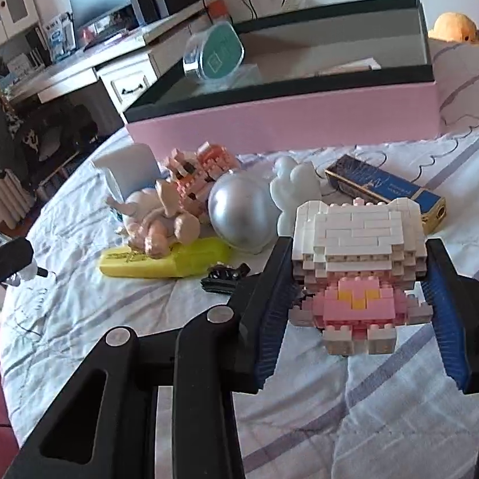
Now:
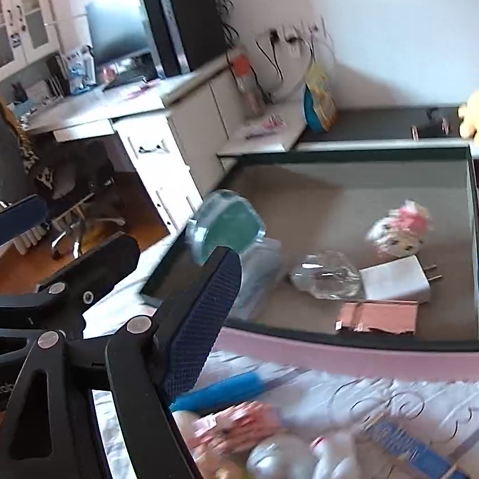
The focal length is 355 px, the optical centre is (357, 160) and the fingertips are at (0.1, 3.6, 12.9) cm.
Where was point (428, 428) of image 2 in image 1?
[391, 170]
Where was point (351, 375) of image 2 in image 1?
[315, 146]
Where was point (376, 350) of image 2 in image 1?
[332, 91]
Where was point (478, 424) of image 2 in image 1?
[442, 166]
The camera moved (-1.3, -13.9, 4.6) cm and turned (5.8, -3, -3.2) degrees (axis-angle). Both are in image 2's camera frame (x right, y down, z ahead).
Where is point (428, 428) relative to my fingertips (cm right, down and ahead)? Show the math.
Same point in image 1: (391, 170)
Lens distortion: too large to triangulate
Depth by eye ≈ 17.6 cm
Right of the camera ≈ 4.6 cm
Down from the camera ≈ 17.2 cm
From the fingertips = (right, down, depth) - fingertips = (4.6, 17.2, 17.6) - (0.1, 3.6, 12.9) = (4.5, 13.6, 4.7) cm
Would the fingertips close on that exact spot? no
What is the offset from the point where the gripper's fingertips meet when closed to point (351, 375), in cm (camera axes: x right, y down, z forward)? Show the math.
Same point in image 1: (315, 146)
Lens distortion: too large to triangulate
Depth by eye ≈ 22.1 cm
Right of the camera ≈ -0.4 cm
Down from the camera ≈ 15.4 cm
From the fingertips = (right, down, depth) - fingertips = (-0.4, 15.4, 22.1) - (0.1, 3.6, 12.9) = (-0.5, 11.8, 9.2) cm
Would the fingertips close on that exact spot? no
